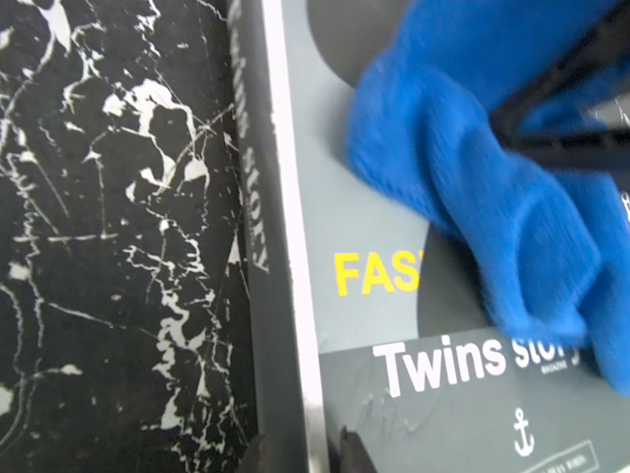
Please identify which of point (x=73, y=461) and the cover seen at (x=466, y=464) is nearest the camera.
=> It's point (x=73, y=461).
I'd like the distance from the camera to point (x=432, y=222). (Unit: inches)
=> About 5.4 in from the camera.
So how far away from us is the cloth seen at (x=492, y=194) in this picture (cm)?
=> That's 12.4 cm.
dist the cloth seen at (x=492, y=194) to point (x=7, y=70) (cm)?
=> Roughly 16.0 cm in a straight line.
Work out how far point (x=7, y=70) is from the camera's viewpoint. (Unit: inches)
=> The depth is 4.2 in.
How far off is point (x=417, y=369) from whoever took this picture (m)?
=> Somewhere near 0.119 m.
